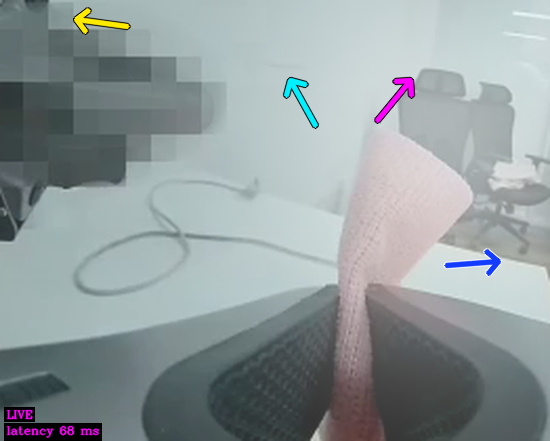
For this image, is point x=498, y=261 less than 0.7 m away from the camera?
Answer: Yes.
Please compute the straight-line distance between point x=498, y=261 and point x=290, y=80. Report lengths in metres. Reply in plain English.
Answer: About 1.0 m.
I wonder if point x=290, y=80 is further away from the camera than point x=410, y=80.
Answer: No.
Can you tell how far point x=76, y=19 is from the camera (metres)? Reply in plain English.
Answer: About 0.5 m from the camera.
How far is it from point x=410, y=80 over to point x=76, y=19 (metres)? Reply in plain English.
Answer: Roughly 2.5 m in a straight line.
